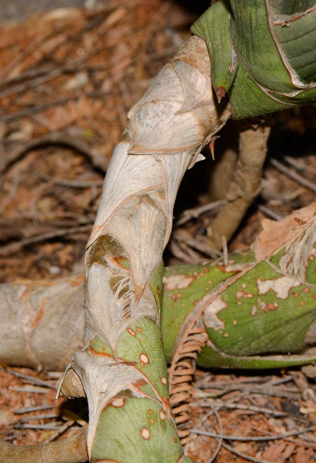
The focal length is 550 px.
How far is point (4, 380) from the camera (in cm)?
38.1
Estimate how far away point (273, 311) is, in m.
0.312
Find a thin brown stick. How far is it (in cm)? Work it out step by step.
Location: (252, 437)
Endpoints: (191, 432), (314, 427)
Apparent size = √((314 − 191)² + (432 − 427)²) = 123 px
Physical size ≈ 7.8 cm
Depth = focal length × physical size ÷ apparent size = 550 × 7.8 ÷ 123 = 34.9 cm
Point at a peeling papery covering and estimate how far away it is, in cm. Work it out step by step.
Location: (102, 384)
Endpoints: (89, 457), (106, 356)
Apparent size = √((106 − 89)² + (457 − 356)²) = 102 px
Physical size ≈ 4.8 cm
Depth = focal length × physical size ÷ apparent size = 550 × 4.8 ÷ 102 = 25.9 cm
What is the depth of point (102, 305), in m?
0.271
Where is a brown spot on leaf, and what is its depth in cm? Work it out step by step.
Location: (178, 281)
Endpoints: (163, 284), (195, 278)
Apparent size = √((195 − 163)² + (284 − 278)²) = 33 px
Physical size ≈ 2.0 cm
Depth = focal length × physical size ÷ apparent size = 550 × 2.0 ÷ 33 = 33.3 cm
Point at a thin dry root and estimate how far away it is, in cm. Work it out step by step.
Location: (242, 183)
Endpoints: (218, 248), (266, 122)
Apparent size = √((266 − 218)² + (248 − 122)²) = 135 px
Physical size ≈ 8.8 cm
Depth = focal length × physical size ÷ apparent size = 550 × 8.8 ÷ 135 = 35.9 cm
